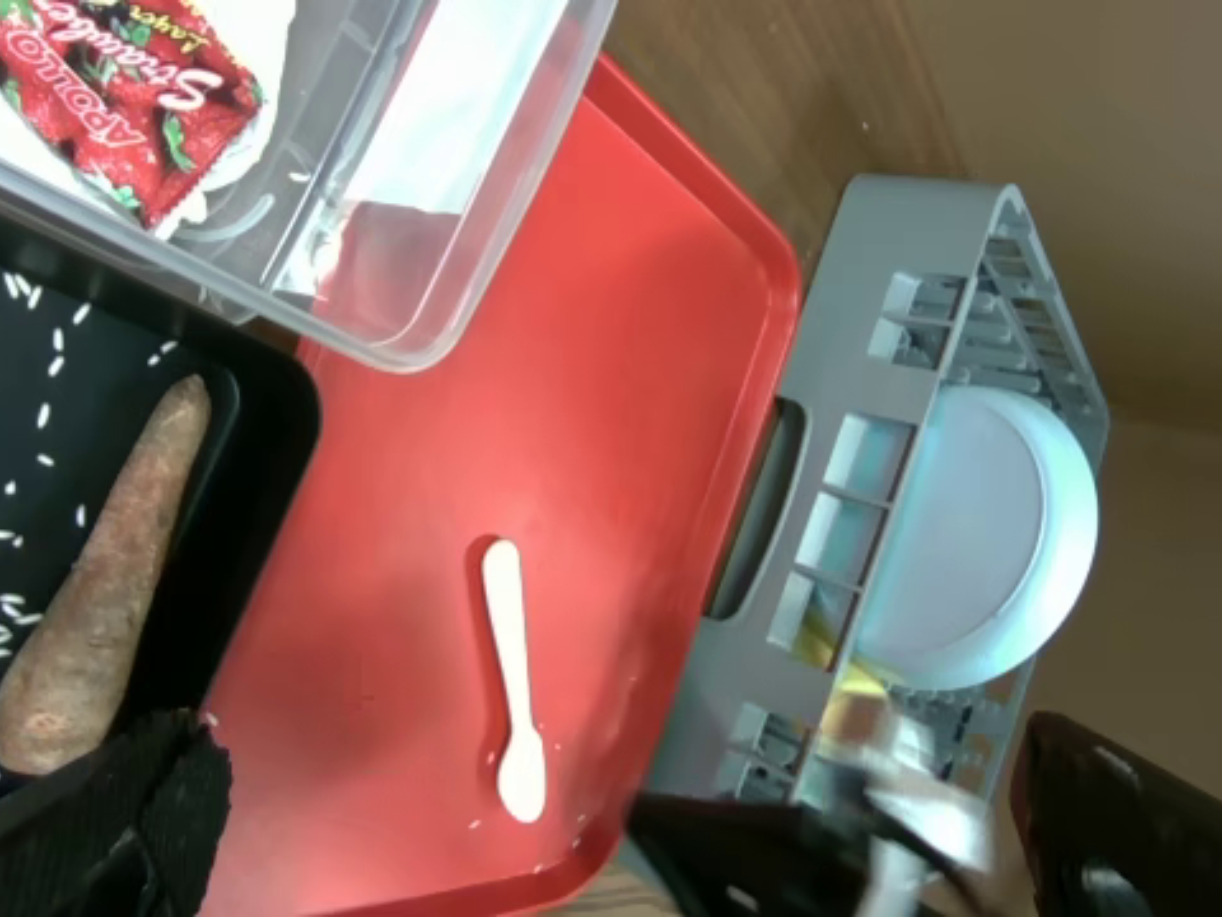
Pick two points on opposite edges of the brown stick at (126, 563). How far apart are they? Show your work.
Real size ~ 12.0 cm
Edge pixels: (22, 773), (207, 401)
Size in the image = sqrt((207 - 22)**2 + (773 - 401)**2) = 415 px
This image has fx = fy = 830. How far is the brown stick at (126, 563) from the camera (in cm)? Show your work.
Distance from the camera = focal length * real size / size in the image = 830 * 12.0 / 415 = 24.0 cm
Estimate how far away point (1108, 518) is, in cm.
95.7
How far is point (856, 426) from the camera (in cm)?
49.9
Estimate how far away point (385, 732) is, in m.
0.363
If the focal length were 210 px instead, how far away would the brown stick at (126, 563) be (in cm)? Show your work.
Distance from the camera = focal length * real size / size in the image = 210 * 12.0 / 415 = 6.1 cm
